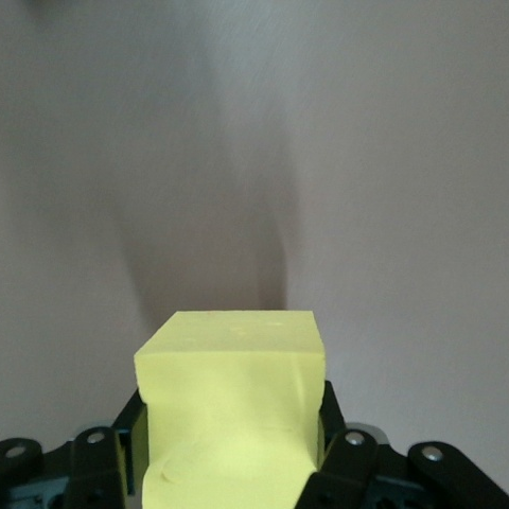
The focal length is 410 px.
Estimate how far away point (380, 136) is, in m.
0.213
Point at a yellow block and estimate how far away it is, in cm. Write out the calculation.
Pixel: (231, 381)
Endpoints: (148, 409), (317, 409)
Size in the image = 317 - 148 = 169 px
Actual size ≈ 5.4 cm
Depth = focal length · actual size / size in the image = 410 · 5.4 / 169 = 13.1 cm
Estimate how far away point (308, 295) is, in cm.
22.3
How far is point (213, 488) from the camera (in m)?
0.132
